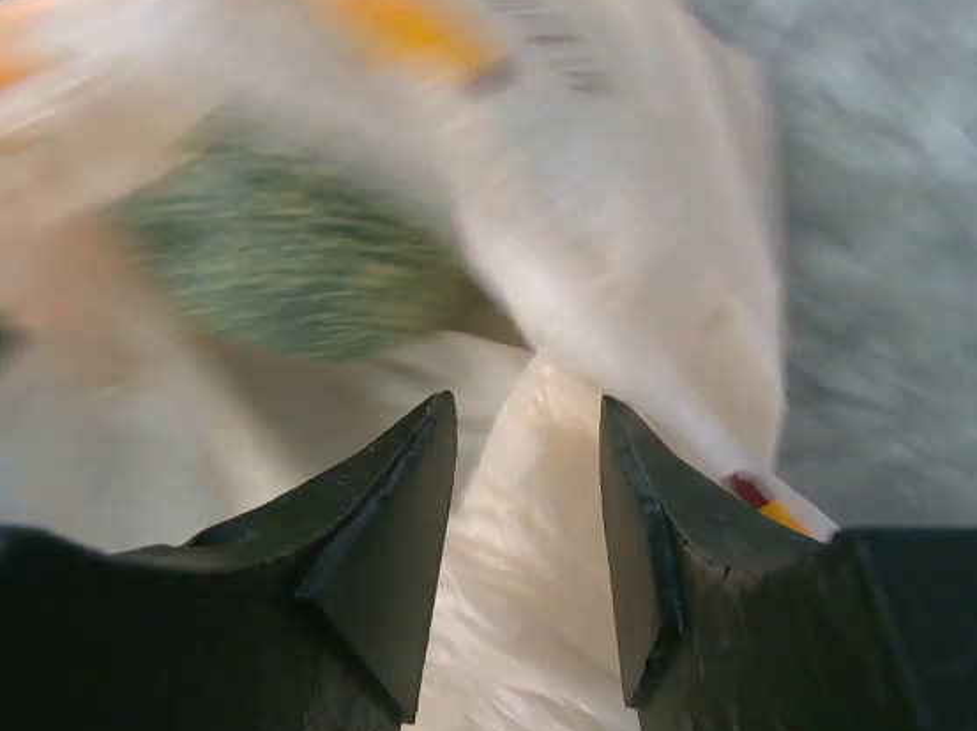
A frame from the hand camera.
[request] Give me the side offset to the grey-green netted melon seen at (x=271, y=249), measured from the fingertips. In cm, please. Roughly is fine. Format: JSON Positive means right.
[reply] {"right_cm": -8}
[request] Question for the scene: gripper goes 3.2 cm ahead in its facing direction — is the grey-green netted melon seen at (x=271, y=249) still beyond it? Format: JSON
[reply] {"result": true}
